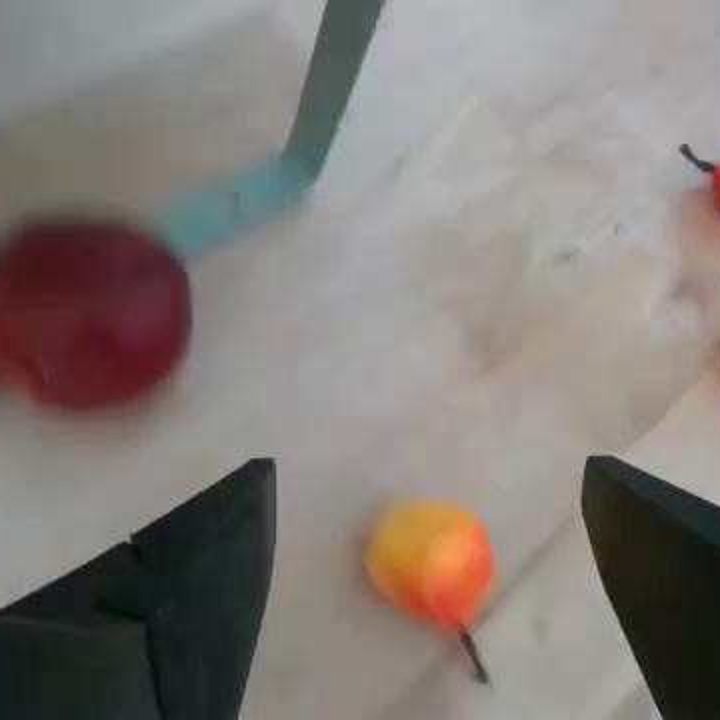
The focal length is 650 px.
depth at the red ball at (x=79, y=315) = 5.0 in
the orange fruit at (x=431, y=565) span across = 1.3 in
